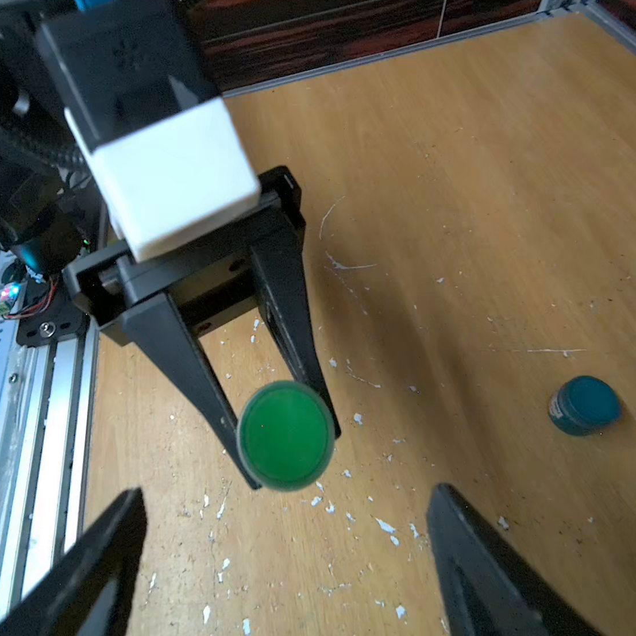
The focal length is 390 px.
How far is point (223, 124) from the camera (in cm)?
8.0
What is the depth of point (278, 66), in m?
0.639
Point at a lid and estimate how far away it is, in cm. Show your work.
Location: (286, 426)
Edges: (238, 436), (334, 436)
Span in the image = 334 − 238 = 96 px
Physical span ≈ 3.1 cm
Distance = focal length × physical span ÷ span in the image = 390 × 3.1 ÷ 96 = 12.6 cm
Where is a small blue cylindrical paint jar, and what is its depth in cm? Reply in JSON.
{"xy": [585, 407], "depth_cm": 26.9}
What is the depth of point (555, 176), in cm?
42.0
